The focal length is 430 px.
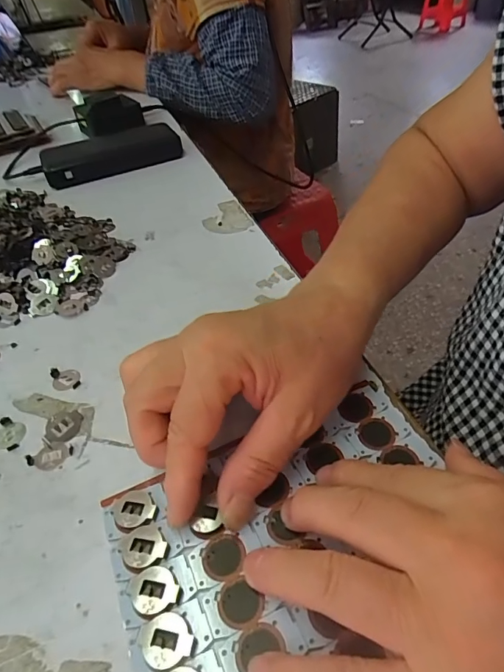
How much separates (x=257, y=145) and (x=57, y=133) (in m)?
0.387

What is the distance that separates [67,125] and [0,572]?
537 millimetres

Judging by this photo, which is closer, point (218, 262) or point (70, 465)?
point (70, 465)

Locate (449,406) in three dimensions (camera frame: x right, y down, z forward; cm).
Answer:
(12.1, 4.3, 26.1)

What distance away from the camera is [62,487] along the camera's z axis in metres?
0.218

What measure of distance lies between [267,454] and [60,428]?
0.403 ft

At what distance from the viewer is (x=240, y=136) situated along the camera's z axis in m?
0.789

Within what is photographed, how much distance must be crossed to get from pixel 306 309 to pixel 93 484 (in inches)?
5.32

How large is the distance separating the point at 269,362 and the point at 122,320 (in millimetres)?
161

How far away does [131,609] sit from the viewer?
0.568ft

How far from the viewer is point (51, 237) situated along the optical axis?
36.4 cm

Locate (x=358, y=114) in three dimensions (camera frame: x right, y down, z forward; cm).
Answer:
(65.1, -135.4, 256.4)

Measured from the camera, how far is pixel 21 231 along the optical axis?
0.371 meters

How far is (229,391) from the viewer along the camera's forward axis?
0.598 feet

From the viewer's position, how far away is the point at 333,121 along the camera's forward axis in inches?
80.85

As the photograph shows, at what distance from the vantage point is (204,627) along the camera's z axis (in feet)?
0.549

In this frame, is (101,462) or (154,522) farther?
(101,462)

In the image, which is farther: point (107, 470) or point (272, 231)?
point (272, 231)

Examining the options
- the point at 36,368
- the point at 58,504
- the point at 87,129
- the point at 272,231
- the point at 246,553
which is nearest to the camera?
the point at 246,553

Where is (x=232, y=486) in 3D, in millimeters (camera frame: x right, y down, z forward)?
(-8, 64, 186)

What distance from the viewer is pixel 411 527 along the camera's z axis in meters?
0.136

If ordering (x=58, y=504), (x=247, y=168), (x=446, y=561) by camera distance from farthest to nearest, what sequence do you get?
(x=247, y=168) → (x=58, y=504) → (x=446, y=561)

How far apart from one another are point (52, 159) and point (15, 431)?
346mm
